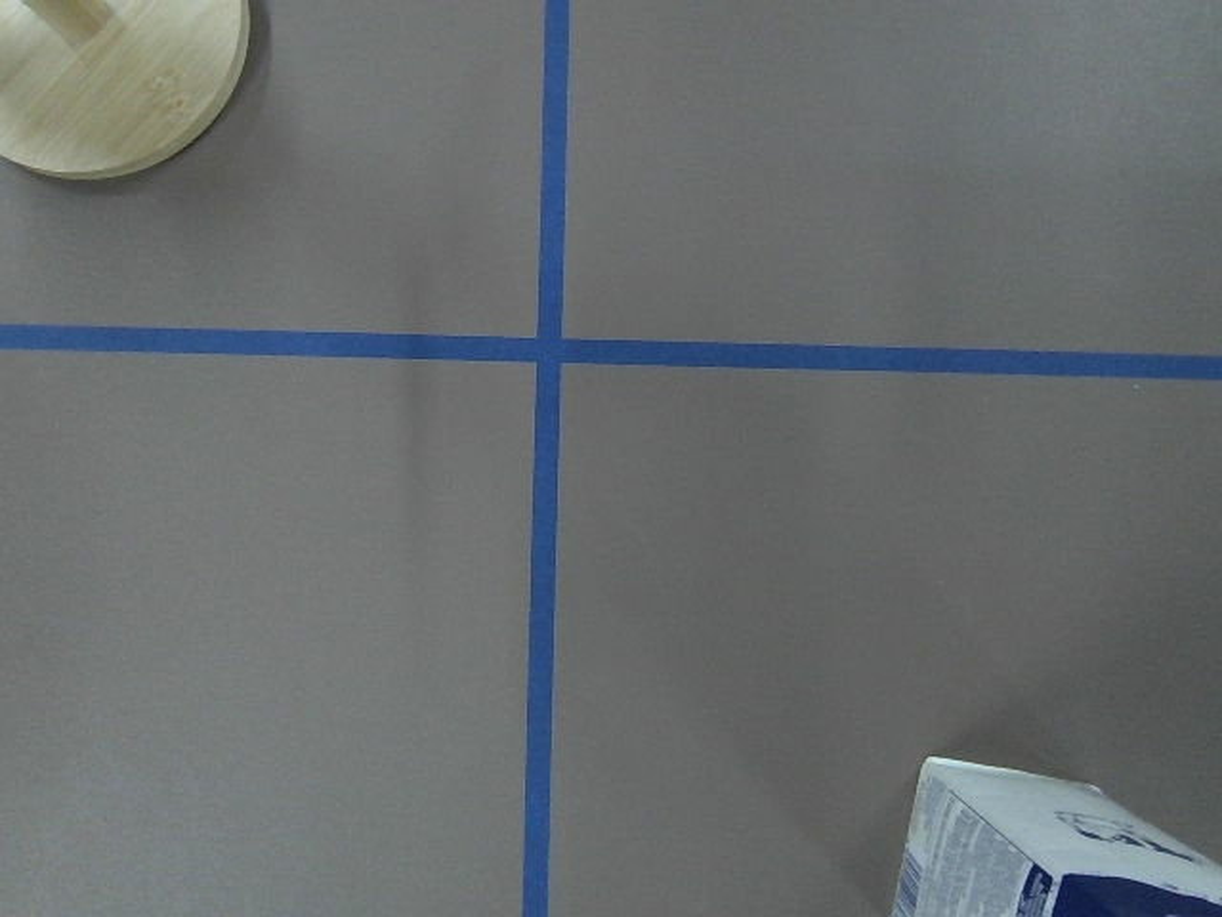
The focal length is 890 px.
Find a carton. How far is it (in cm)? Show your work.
Pixel: (1003, 841)
Edges: (907, 837), (1171, 837)
Span in the image = 1171 − 907 = 264 px
Actual span ≈ 9.2 cm
Depth = focal length × actual span / span in the image = 890 × 9.2 / 264 = 31.0 cm
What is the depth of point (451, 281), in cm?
36.6
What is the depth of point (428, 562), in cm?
36.2
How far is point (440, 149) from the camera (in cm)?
36.8
